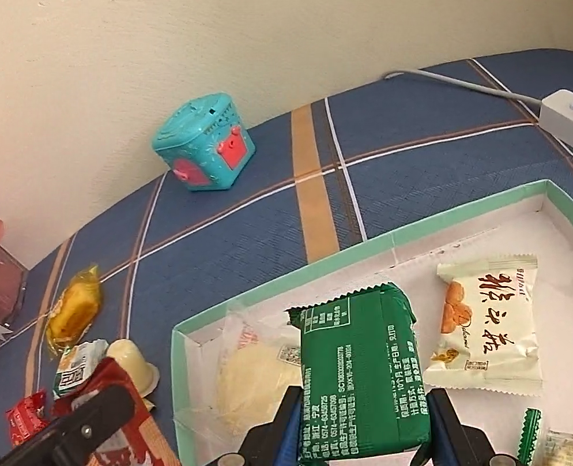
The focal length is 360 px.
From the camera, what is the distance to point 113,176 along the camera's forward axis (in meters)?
0.482

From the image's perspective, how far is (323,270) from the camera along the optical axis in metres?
0.230

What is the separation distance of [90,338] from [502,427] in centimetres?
38.7

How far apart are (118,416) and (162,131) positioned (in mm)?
297

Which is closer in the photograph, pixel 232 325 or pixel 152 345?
pixel 232 325

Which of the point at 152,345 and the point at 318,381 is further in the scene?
the point at 152,345

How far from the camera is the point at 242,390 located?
18.5 cm

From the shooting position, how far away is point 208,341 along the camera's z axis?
0.260 meters

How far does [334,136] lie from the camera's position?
1.178 ft

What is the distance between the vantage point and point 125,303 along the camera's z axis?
0.338m

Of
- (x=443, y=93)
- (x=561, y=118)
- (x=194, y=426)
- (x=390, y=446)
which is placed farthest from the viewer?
(x=443, y=93)

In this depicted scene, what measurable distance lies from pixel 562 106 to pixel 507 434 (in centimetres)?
28.6

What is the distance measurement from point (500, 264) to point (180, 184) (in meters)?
0.374

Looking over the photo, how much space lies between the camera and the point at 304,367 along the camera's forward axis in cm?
11.3

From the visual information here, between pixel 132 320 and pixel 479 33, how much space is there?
20.66 inches

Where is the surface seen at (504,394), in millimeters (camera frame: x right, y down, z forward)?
(117, 85, 151)

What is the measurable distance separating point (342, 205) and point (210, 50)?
0.866 ft

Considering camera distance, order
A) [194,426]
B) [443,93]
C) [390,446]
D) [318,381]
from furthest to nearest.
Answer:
1. [443,93]
2. [194,426]
3. [318,381]
4. [390,446]

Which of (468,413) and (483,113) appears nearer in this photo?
(468,413)

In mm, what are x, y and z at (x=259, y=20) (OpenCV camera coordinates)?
(-44, -250, 363)

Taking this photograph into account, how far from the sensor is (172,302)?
0.305 metres

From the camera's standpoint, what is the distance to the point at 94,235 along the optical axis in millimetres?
479

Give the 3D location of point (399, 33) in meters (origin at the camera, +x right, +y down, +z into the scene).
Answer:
(0.122, -0.255, 0.375)
